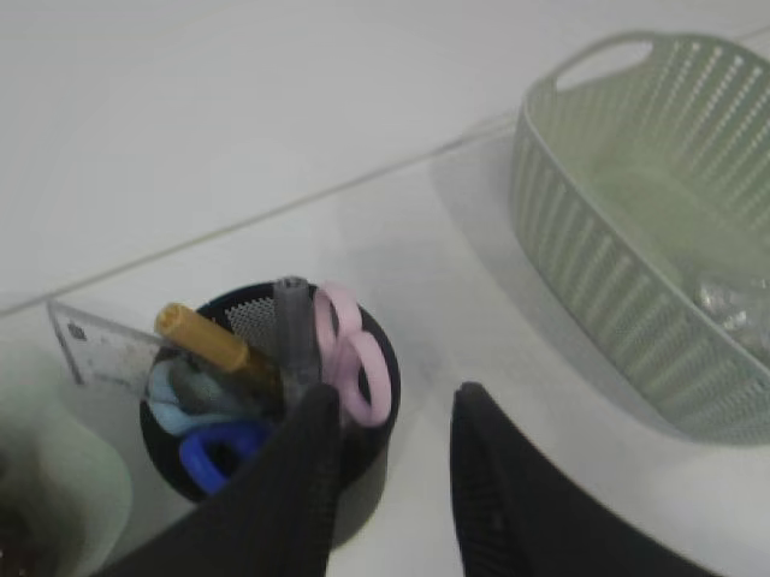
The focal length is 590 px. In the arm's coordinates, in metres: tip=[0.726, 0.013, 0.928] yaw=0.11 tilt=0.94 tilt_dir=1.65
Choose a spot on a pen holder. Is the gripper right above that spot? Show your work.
Pen holder: pixel (361, 462)
Going straight down, the gripper lands at: (374, 548)
Gap right in the picture ≈ -0.007 m
Gap up in the picture ≈ 0.011 m
Picture right, in the arm's axes = (cos(yaw), sin(yaw)) = (cos(0.11), sin(0.11)) = (0.994, 0.110)
Picture up, in the arm's axes = (-sin(yaw), cos(yaw)) = (-0.110, 0.994)
Move = gap right × picture right + gap up × picture up = -0.007 × (0.994, 0.110) + 0.011 × (-0.110, 0.994) = (-0.008, 0.010) m
New position = tip + move = (0.726, 0.013) + (-0.008, 0.010) = (0.718, 0.023) m
Length of the move = √((-0.008)² + 0.010²) = 0.013 m
Lined up (within 0.02 m)? 0.013 < 0.02, so yes
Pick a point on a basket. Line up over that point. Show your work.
Basket: pixel (600, 241)
Going straight down, the gripper lands at: (374, 548)
Gap right in the picture ≈ 0.095 m
Gap up in the picture ≈ 0.114 m
Picture right, in the arm's axes = (cos(yaw), sin(yaw)) = (cos(0.11), sin(0.11)) = (0.994, 0.110)
Picture up, in the arm's axes = (-sin(yaw), cos(yaw)) = (-0.110, 0.994)
Move = gap right × picture right + gap up × picture up = 0.095 × (0.994, 0.110) + 0.114 × (-0.110, 0.994) = (0.082, 0.124) m
New position = tip + move = (0.726, 0.013) + (0.082, 0.124) = (0.808, 0.137) m
Length of the move = √(0.082² + 0.124²) = 0.149 m
Already lined up (within 0.02 m)? 0.149 ≥ 0.02, so no
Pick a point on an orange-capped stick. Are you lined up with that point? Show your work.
Orange-capped stick: pixel (205, 344)
Going straight down, the gripper lands at: (374, 548)
Gap right in the picture ≈ -0.059 m
Gap up in the picture ≈ 0.046 m
Picture right, in the arm's axes = (cos(yaw), sin(yaw)) = (cos(0.11), sin(0.11)) = (0.994, 0.110)
Picture up, in the arm's axes = (-sin(yaw), cos(yaw)) = (-0.110, 0.994)
Move = gap right × picture right + gap up × picture up = -0.059 × (0.994, 0.110) + 0.046 × (-0.110, 0.994) = (-0.064, 0.039) m
New position = tip + move = (0.726, 0.013) + (-0.064, 0.039) = (0.662, 0.052) m
Length of the move = √((-0.064)² + 0.039²) = 0.075 m
Lined up (within 0.02 m)? 0.075 ≥ 0.02, so no
